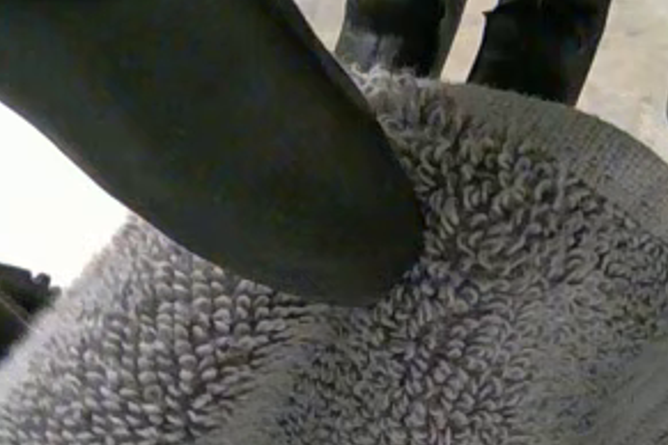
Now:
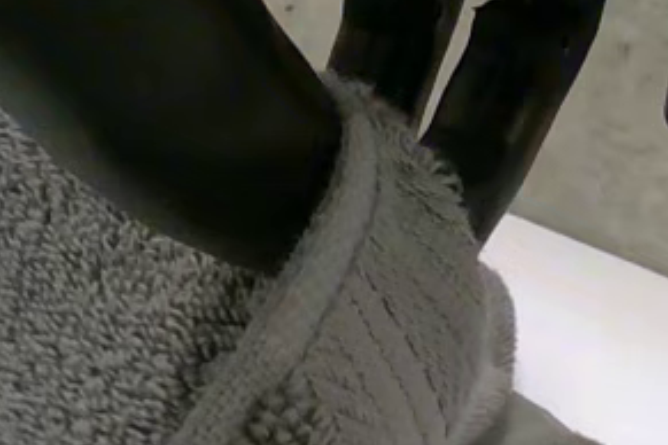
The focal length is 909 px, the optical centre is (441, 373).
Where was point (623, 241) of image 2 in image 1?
out of view
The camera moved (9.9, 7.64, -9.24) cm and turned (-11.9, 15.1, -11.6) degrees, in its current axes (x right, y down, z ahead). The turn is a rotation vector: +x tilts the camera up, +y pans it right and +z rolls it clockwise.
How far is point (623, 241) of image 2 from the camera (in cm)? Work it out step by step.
In image 1: out of view, so can't triangulate
Depth by eye: about 73.4 cm
